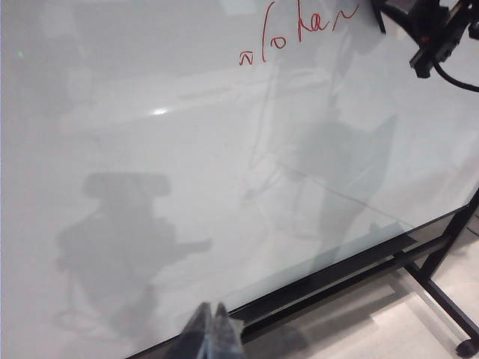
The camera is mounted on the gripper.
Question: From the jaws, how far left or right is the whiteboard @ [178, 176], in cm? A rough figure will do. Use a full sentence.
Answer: For the fingers to line up with the whiteboard @ [178, 176], the hand should shift 6 centimeters left.

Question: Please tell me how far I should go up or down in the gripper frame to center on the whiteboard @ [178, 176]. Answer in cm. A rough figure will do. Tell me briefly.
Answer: The gripper should go 8 centimeters down.

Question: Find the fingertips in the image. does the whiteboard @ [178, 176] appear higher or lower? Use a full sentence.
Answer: In the image, the whiteboard @ [178, 176] appears higher than the fingertips.

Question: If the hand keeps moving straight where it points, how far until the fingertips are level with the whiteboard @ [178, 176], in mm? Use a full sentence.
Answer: Only counting the approach direction, the whiteboard @ [178, 176] is forward of the fingertip plane by 238 millimeters.

